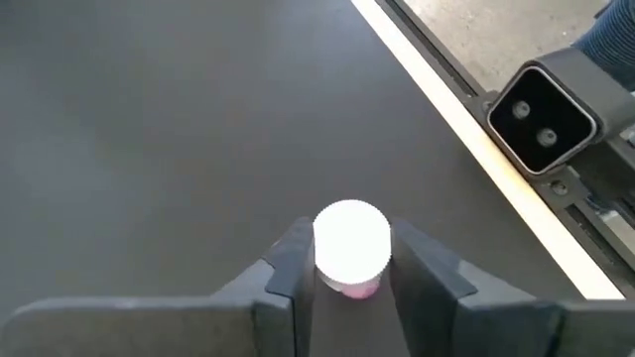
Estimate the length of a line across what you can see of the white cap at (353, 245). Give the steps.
Real size ≈ 2.8 cm
Edges: (349, 199), (357, 284)
Size in the image = sqrt((357 - 349)^2 + (284 - 199)^2) = 85 px
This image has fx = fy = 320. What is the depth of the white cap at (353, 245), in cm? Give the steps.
Depth = focal length * real size / size in the image = 320 * 2.8 / 85 = 10.5 cm
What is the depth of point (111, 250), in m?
0.165
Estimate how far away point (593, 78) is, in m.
0.142
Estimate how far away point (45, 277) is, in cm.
16.0
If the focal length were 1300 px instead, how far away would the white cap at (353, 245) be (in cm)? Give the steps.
Depth = focal length * real size / size in the image = 1300 * 2.8 / 85 = 42.8 cm
